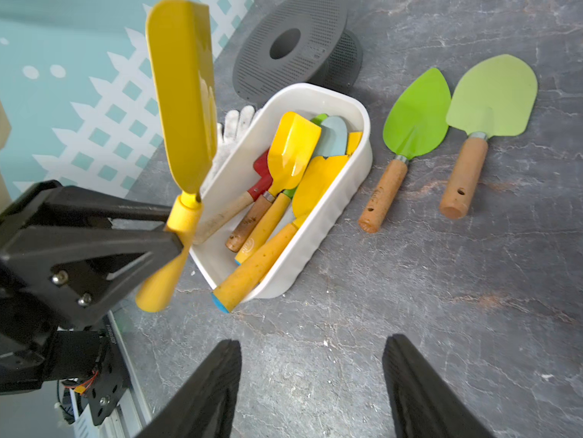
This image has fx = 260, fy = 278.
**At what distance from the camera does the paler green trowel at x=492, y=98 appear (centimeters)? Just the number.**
25.1

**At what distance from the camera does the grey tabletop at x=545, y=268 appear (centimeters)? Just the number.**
19.2

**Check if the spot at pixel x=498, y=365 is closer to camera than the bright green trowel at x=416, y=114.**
yes

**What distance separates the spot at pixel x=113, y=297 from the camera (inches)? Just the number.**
7.1

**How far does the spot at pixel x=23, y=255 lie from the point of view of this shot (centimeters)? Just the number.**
14.7

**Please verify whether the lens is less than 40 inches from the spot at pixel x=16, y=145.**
yes

